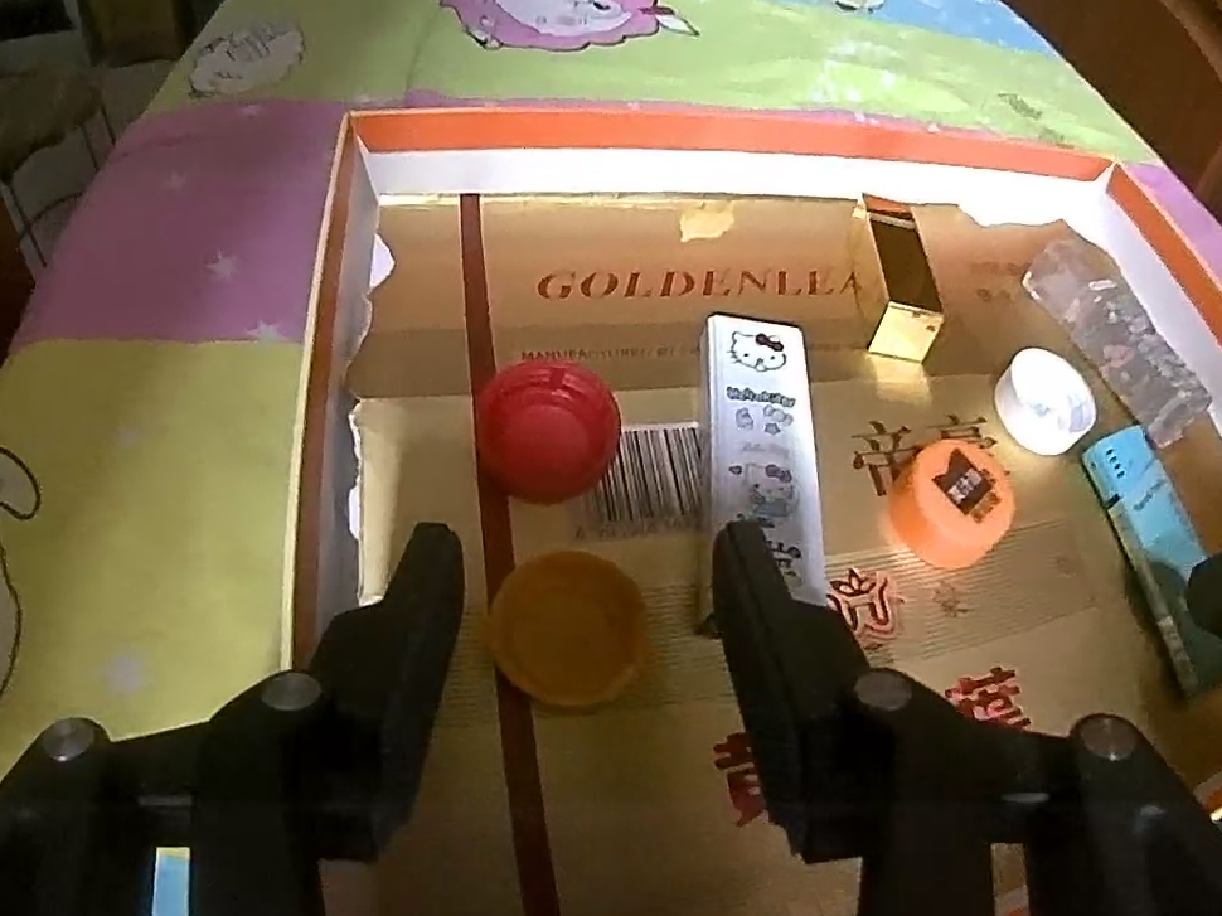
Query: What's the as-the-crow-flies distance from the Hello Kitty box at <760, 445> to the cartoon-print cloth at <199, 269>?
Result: 164mm
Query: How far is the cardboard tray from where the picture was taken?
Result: 238mm
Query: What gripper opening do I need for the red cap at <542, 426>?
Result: 31mm
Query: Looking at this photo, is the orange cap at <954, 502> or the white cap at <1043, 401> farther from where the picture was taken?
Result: the white cap
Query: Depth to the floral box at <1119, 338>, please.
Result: 208mm
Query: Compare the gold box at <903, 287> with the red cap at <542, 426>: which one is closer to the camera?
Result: the red cap
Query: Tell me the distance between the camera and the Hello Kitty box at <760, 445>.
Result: 166mm
